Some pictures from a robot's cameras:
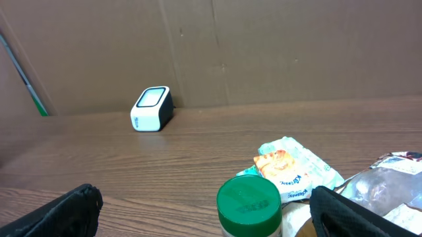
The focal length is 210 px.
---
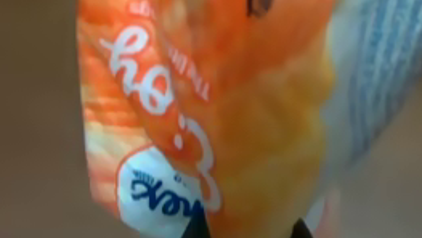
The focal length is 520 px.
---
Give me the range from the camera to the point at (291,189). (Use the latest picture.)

0.076 metres

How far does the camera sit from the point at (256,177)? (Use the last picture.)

0.076 metres

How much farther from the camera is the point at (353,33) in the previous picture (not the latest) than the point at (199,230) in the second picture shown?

0.397 metres

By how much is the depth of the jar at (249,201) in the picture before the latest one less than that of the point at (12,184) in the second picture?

0.172 metres

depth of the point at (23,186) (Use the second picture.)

0.383 metres

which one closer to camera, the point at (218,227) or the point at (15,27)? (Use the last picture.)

the point at (218,227)

